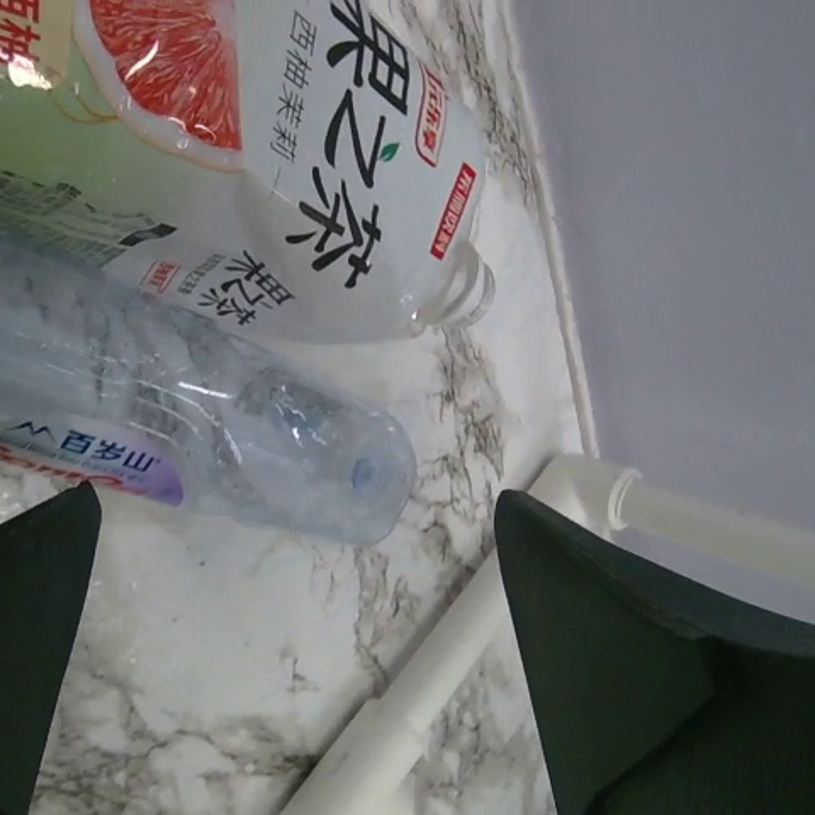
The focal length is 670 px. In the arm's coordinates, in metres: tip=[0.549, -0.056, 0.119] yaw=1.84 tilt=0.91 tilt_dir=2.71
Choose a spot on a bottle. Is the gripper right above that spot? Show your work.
Bottle: pixel (41, 365)
Where the gripper would land: (123, 423)
Error right in the image ≈ -0.024 m
Error up in the image ≈ 0.021 m
Image right, in the arm's axes = (cos(yaw), sin(yaw)) = (cos(1.84), sin(1.84)) = (-0.266, 0.964)
Image up, in the arm's axes = (-sin(yaw), cos(yaw)) = (-0.964, -0.266)
Move = error right × image right + error up × image up = -0.024 × (-0.266, 0.964) + 0.021 × (-0.964, -0.266) = (-0.014, -0.029) m
Goal = tip + move = (0.549, -0.056) + (-0.014, -0.029) = (0.535, -0.085) m
Distance to move = √((-0.014)² + (-0.029)²) = 0.032 m
Lined up (within 0.02 m)? 0.032 ≥ 0.02, so no
